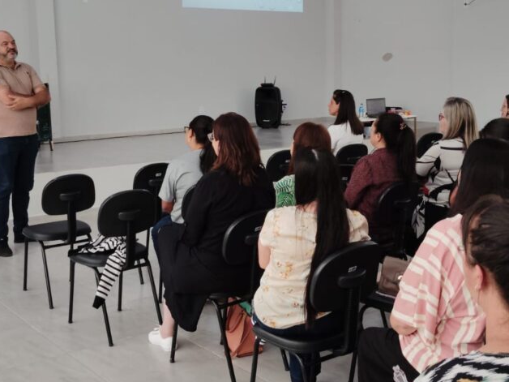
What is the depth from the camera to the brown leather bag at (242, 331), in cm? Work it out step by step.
Opposite edges: (234, 304), (244, 357)
Actual size parallel to the image plane ≈ 25.2 cm
Size in pixels = √((244 - 234)² + (357 - 304)²) = 54 px
Focal length ≈ 680 px
Depth = focal length × actual size / size in pixels = 680 × 25.2 / 54 = 317.3 cm
